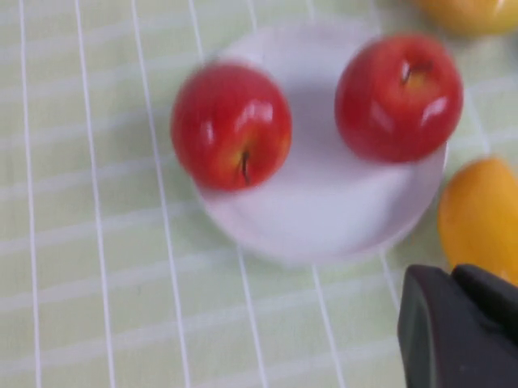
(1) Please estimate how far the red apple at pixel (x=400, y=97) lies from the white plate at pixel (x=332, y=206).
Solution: 9.2 centimeters.
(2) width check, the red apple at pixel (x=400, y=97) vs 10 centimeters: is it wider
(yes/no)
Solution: No.
